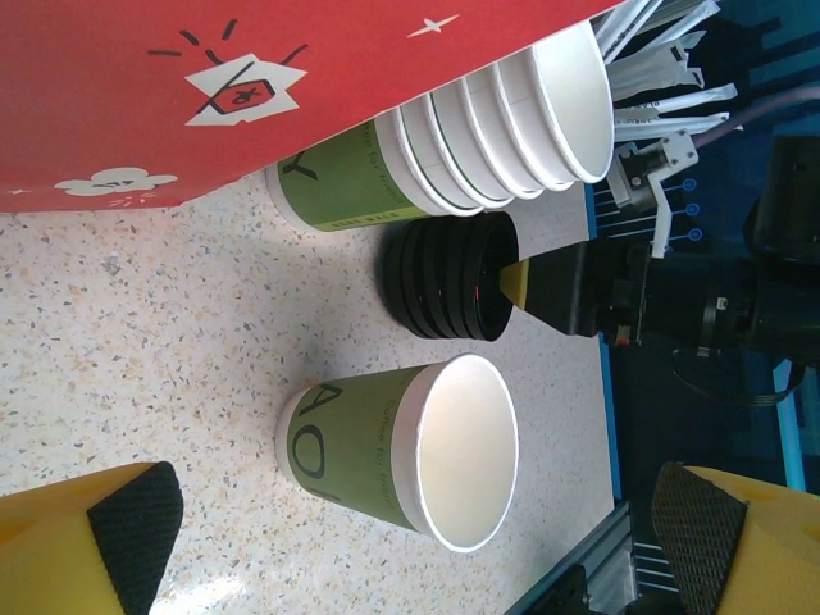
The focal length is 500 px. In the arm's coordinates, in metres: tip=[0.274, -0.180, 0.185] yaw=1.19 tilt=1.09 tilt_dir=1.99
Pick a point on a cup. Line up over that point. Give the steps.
Cup: at (410, 450)
Spot straight below the gripper: (68, 447)
Gap right in the image ≈ 0.085 m
Gap up in the image ≈ 0.000 m
Image right, in the arm's axes = (cos(yaw), sin(yaw)) = (cos(1.19), sin(1.19)) = (0.372, 0.928)
Image up, in the arm's axes = (-sin(yaw), cos(yaw)) = (-0.928, 0.372)
Move = gap right · image right + gap up · image up = 0.085 · (0.372, 0.928) + 0.000 · (-0.928, 0.372) = (0.032, 0.079) m
Target = tip + move = (0.274, -0.180) + (0.032, 0.079) = (0.306, -0.101) m
Distance to move = √(0.032² + 0.079²) = 0.085 m
Already lined up (within 0.02 m)? 0.085 ≥ 0.02, so no
